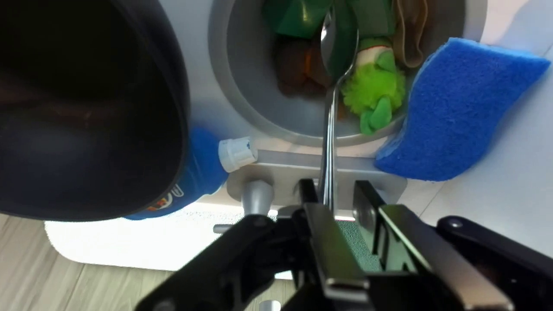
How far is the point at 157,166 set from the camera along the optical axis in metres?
0.169

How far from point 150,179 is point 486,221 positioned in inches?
9.61

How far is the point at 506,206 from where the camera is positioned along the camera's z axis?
0.735ft

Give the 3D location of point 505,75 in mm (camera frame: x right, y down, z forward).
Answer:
(137, -49, 191)

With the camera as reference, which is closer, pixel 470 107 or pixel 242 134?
pixel 470 107

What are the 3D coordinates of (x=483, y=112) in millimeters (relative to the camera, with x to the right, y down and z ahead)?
(135, -29, 209)

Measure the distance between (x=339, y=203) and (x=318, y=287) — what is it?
0.686ft

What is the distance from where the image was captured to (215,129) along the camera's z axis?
0.248 metres

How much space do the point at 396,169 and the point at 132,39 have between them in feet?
0.675

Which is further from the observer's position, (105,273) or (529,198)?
(105,273)

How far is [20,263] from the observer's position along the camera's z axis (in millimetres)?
675

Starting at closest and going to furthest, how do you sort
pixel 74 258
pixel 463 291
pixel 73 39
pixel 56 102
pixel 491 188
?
pixel 463 291 → pixel 73 39 → pixel 56 102 → pixel 491 188 → pixel 74 258

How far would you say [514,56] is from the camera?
18.6 cm

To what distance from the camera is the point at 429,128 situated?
223mm

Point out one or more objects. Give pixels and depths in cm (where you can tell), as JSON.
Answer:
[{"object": "spoon", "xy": [331, 116]}, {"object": "sink", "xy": [218, 52], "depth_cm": 20.5}, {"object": "fuzzy green toy", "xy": [373, 92], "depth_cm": 23.0}]

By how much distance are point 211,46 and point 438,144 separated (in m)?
0.173

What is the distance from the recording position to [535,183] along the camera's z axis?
7.91 inches

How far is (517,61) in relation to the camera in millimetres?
186
